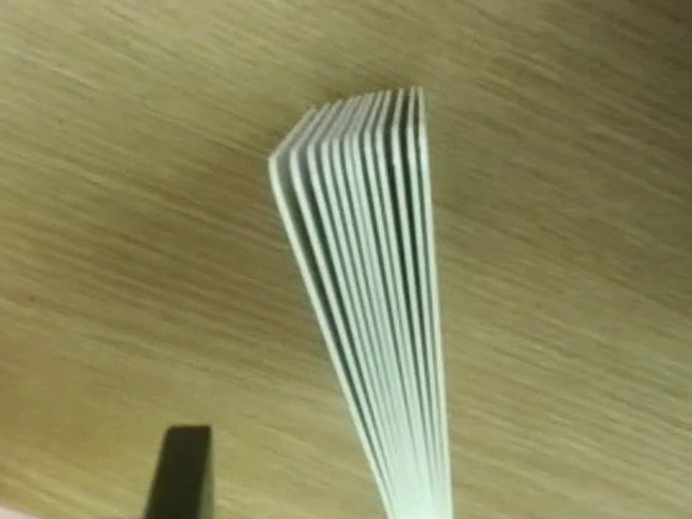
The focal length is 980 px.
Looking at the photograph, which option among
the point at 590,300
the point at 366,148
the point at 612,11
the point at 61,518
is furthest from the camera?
the point at 61,518

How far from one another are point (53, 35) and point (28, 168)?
42 millimetres

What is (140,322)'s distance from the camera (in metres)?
0.32

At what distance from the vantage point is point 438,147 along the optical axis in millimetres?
294

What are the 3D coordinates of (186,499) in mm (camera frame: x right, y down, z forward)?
(-21, 32, 127)

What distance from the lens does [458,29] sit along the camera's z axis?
285 millimetres

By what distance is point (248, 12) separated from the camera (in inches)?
11.34

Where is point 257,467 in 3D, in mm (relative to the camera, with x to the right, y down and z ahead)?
(-30, 71, 328)

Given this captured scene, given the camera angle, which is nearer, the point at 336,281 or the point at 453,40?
the point at 336,281

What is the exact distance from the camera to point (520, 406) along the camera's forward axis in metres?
0.32

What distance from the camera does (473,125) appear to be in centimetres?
29.2

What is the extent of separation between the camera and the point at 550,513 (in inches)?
12.75

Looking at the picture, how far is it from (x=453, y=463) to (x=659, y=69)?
137 millimetres

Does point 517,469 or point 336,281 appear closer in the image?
point 336,281

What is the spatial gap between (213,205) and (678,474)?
0.17 meters

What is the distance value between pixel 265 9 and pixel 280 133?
3.5 cm

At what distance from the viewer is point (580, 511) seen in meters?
0.32

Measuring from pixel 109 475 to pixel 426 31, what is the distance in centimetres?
18.2

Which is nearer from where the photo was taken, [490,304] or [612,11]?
[612,11]

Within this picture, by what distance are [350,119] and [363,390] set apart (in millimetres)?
66

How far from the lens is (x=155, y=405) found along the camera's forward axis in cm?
32.4

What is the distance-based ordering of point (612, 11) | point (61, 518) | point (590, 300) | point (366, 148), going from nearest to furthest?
1. point (366, 148)
2. point (612, 11)
3. point (590, 300)
4. point (61, 518)

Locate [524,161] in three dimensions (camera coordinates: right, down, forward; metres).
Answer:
(0.052, -0.028, 0.294)
